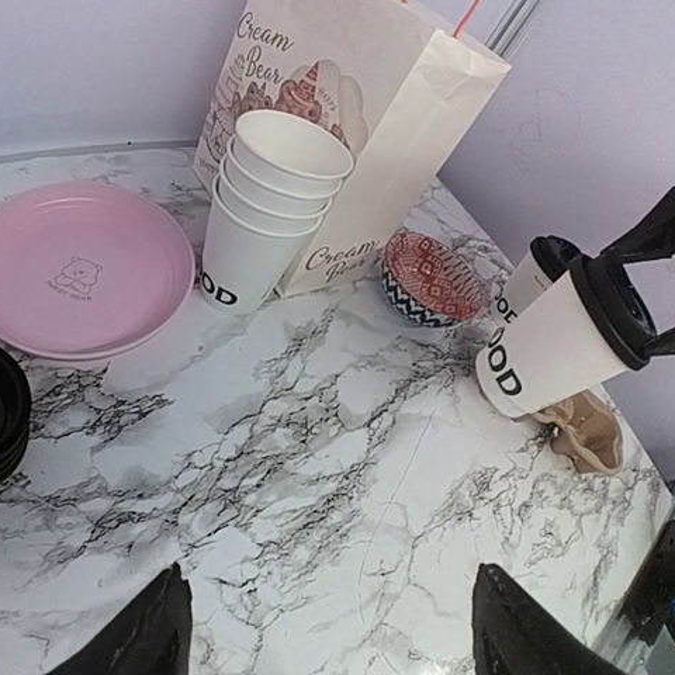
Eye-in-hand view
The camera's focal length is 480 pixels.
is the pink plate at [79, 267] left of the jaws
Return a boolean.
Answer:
True
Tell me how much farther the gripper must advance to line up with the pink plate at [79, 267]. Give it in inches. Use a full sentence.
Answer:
Counting only the direction the gripper points, the pink plate at [79, 267] is ahead of the jaw tips by 11.7 inches.
